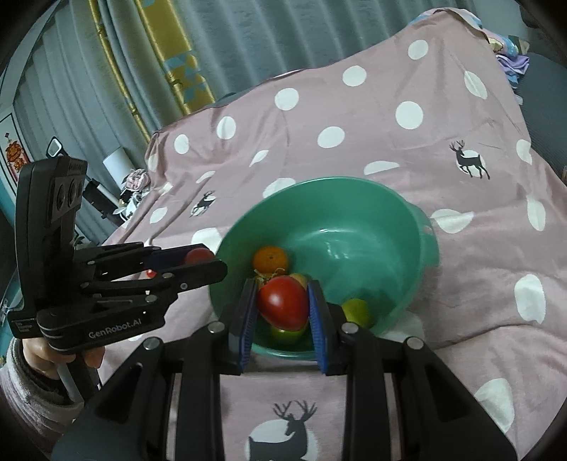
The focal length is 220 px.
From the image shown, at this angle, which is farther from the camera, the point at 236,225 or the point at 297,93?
the point at 297,93

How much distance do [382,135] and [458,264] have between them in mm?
346

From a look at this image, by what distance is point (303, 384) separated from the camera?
0.146 m

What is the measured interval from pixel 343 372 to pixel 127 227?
28.43 inches

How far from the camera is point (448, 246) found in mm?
210

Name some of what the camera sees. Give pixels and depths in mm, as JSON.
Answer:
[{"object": "green bowl", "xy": [354, 199], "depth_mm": 245}, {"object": "red tomato", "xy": [282, 302], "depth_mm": 103}]

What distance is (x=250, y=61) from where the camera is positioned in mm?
759

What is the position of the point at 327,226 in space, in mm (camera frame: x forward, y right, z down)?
(282, 55, -7)

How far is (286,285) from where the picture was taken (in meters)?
0.107

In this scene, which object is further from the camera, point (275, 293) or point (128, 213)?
point (128, 213)

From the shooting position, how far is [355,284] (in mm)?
226

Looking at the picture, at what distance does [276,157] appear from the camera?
1.685ft

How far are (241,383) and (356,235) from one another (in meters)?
0.209

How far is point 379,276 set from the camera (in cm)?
21.9

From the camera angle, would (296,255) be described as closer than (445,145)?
Yes

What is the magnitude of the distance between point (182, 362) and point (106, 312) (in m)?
0.051

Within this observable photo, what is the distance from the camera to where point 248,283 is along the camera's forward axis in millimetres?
113

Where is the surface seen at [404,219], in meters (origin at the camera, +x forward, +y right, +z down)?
(0.182, 0.112, -0.011)
